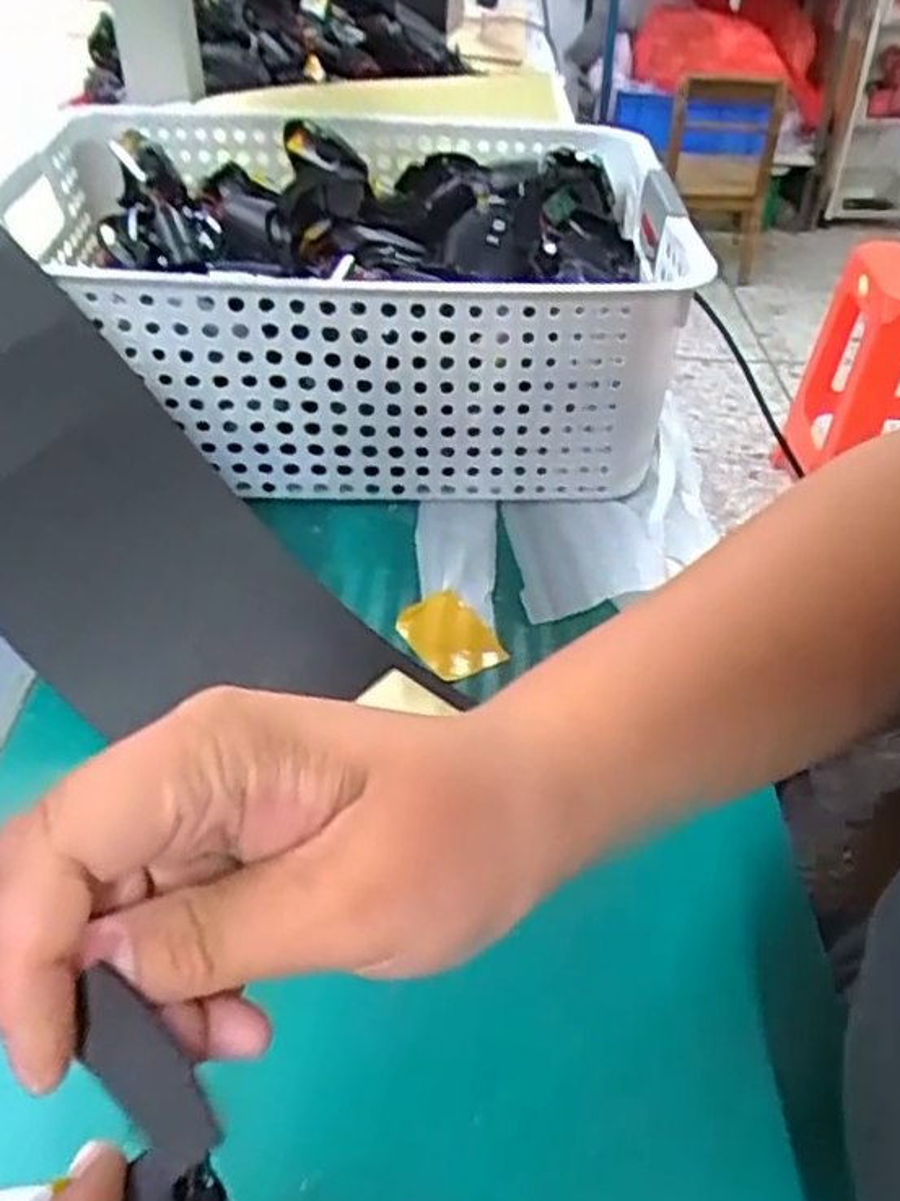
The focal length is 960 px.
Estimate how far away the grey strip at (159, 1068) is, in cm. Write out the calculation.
Endpoints: (79, 978), (212, 1151)
True size: about 3.9 cm
Size in the image = sqrt((212 - 79)^2 + (1151 - 978)^2) = 218 px
Distance from the camera = focal length * true size / size in the image = 960 * 3.9 / 218 = 17.2 cm
